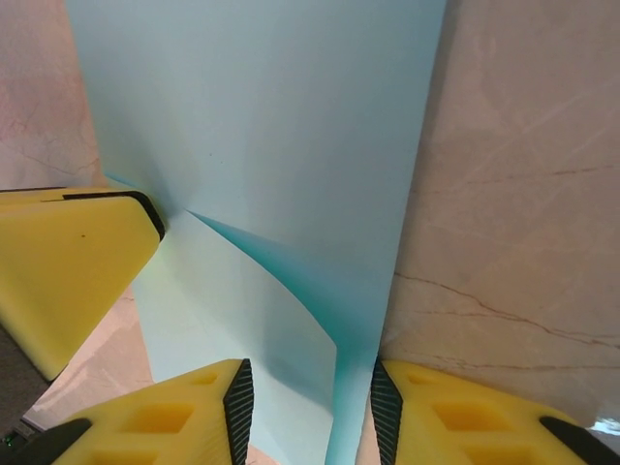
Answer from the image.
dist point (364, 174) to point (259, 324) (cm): 5.7
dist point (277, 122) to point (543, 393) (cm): 7.4
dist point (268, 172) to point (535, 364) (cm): 6.5
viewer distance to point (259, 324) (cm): 10.8
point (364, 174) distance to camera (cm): 7.2
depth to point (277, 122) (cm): 7.7
